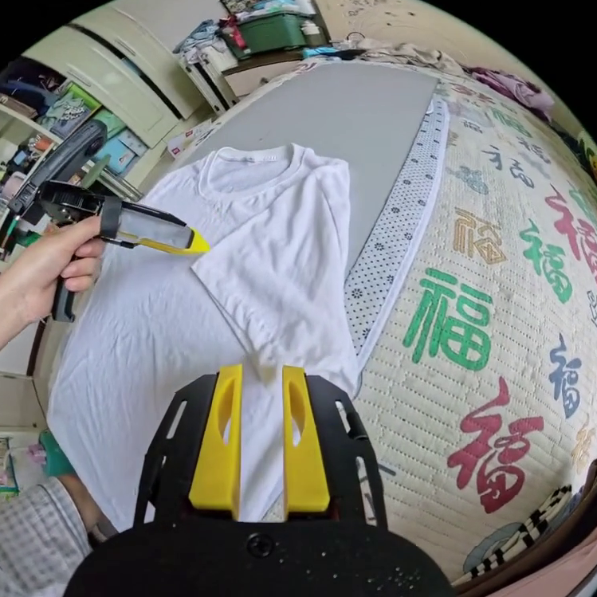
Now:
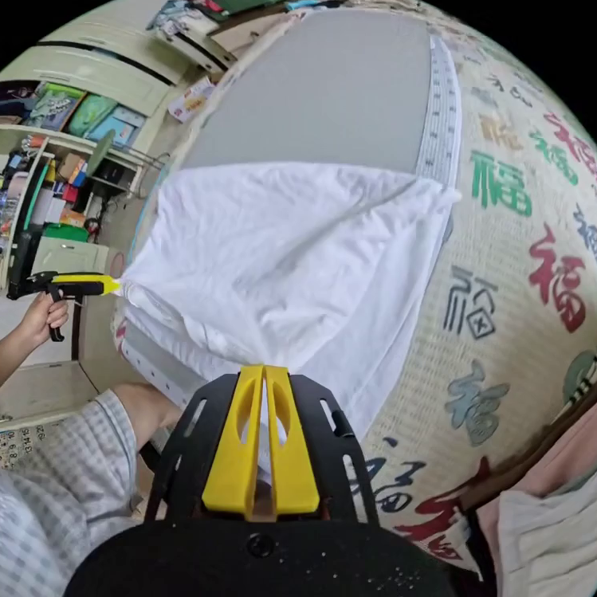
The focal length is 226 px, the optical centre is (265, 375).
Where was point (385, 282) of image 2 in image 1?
[258, 447]
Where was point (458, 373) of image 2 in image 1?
hidden
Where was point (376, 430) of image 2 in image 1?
hidden
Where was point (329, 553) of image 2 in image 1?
on the gripper
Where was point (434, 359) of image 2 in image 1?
hidden
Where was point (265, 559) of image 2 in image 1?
on the gripper
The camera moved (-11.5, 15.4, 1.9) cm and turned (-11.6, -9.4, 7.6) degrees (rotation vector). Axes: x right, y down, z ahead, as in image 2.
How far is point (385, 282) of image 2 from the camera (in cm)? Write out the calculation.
Same point in image 1: (258, 447)
Lens distortion: too large to triangulate
Estimated depth ≈ 26.1 cm
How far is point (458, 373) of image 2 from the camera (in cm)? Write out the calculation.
Same point in image 1: hidden, so can't triangulate
Estimated depth ≈ 23.1 cm
